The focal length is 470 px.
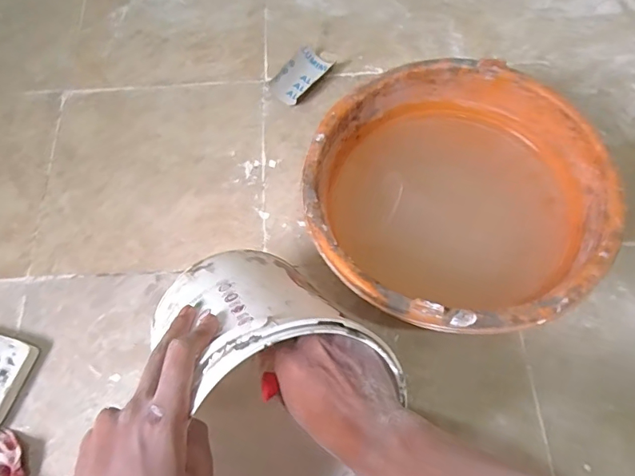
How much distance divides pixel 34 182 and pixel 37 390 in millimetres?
274

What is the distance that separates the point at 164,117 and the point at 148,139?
0.136ft

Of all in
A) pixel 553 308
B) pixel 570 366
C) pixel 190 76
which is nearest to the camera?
pixel 553 308

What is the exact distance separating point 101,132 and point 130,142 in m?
0.046

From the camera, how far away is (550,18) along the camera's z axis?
2.374 feet

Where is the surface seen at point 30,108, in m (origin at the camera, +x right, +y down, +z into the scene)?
(-0.412, -0.187, 0.672)

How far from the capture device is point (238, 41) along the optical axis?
28.38 inches

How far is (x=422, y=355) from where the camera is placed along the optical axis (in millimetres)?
536

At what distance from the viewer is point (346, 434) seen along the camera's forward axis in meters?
0.318

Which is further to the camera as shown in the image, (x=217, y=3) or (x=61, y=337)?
(x=217, y=3)

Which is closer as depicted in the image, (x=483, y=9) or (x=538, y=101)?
(x=538, y=101)

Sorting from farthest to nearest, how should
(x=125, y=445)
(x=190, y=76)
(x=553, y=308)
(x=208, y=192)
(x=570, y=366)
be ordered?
(x=190, y=76)
(x=208, y=192)
(x=570, y=366)
(x=553, y=308)
(x=125, y=445)

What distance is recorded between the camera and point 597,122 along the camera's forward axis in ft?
2.143

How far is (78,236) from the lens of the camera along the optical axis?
60.5 centimetres

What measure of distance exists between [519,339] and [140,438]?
0.425 meters

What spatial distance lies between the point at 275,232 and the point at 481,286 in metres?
0.264

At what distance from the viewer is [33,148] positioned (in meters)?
0.655

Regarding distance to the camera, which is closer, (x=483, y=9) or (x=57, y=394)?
(x=57, y=394)

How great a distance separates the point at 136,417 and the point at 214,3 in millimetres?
668

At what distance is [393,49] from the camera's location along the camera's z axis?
71.5 centimetres

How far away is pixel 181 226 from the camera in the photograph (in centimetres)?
60.9

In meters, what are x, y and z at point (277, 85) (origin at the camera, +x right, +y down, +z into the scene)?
(-0.058, -0.222, 0.681)

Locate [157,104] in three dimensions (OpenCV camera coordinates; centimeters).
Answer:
(-23.3, -19.4, 67.9)
